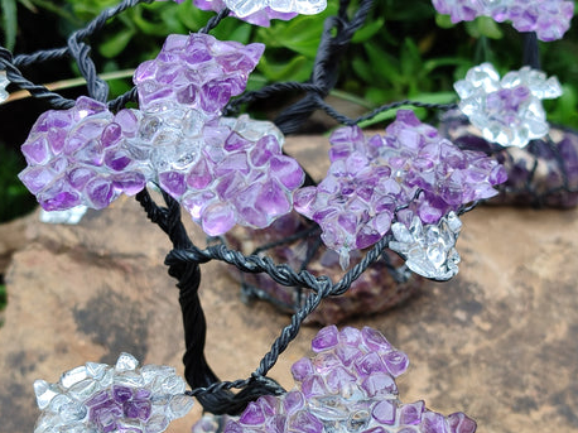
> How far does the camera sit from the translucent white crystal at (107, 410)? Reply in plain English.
The z-distance from the camera to the translucent white crystal at (107, 410) is 28.0 cm.
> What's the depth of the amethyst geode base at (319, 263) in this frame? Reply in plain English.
The z-distance from the camera to the amethyst geode base at (319, 263) is 40.1 cm.
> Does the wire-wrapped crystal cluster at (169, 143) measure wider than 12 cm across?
no
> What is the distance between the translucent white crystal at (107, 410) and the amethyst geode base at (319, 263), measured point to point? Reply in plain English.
The 3D distance between the translucent white crystal at (107, 410) and the amethyst geode base at (319, 263) comes to 13.7 cm.
